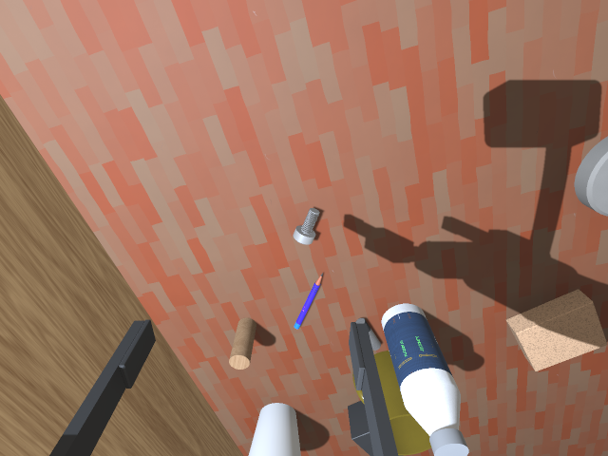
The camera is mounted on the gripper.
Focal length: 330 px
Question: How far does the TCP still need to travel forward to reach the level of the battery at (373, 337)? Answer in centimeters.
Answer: ~21.8 centimeters

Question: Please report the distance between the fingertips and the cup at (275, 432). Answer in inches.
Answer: ~16.4 inches

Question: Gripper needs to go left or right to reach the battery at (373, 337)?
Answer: Right

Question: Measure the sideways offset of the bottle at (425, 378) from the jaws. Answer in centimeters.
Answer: Right: 14.2 centimeters

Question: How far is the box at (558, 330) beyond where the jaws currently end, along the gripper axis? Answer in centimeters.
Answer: ~20.3 centimeters

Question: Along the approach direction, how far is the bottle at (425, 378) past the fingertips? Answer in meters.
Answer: ~0.121 meters

